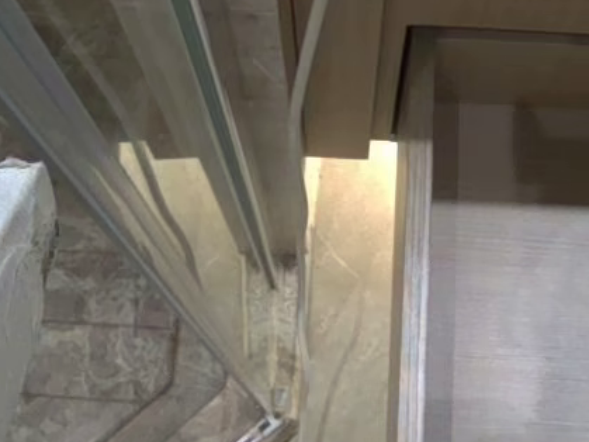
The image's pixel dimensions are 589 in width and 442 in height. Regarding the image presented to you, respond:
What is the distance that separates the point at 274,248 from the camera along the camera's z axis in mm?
824

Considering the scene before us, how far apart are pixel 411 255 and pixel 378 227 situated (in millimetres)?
349

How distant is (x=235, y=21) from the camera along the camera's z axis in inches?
18.03

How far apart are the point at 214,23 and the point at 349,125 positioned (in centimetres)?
28.4

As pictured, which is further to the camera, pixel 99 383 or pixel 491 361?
pixel 99 383

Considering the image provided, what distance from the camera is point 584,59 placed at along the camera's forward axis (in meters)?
0.62

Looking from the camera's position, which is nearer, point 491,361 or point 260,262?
point 491,361

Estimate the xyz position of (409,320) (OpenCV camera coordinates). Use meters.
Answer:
(0.070, 0.060, 0.558)

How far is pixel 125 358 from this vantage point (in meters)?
0.87

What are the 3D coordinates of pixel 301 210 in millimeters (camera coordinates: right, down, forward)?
(5, -10, 759)

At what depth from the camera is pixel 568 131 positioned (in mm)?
701

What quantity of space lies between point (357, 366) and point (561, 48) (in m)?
0.40

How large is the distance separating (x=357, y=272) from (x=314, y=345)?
0.09 meters

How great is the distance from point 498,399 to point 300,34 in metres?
0.29

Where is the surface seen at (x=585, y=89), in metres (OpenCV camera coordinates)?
(0.215, -0.098, 0.670)

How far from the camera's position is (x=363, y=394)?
87.8 centimetres

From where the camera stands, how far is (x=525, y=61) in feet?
2.06

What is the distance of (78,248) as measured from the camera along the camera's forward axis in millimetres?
901

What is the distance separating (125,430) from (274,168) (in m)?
0.33

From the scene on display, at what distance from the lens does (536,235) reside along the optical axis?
68.1cm
